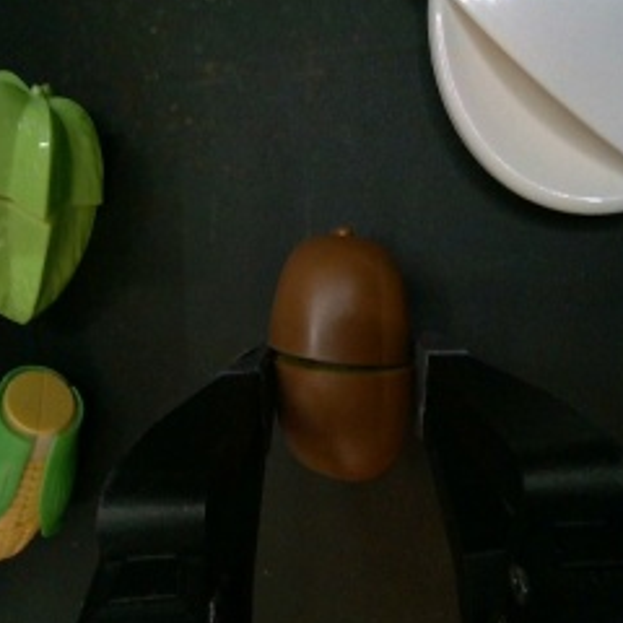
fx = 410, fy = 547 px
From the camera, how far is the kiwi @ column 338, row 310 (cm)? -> The depth is 11.8 cm.
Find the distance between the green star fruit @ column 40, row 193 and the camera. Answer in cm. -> I'd estimate 14.8 cm.
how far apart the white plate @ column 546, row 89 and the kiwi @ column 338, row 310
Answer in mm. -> About 92 mm.
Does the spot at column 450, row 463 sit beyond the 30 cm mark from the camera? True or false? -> False.
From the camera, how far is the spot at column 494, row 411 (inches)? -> I'd say 3.4 in.
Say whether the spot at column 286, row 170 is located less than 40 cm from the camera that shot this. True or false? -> True.
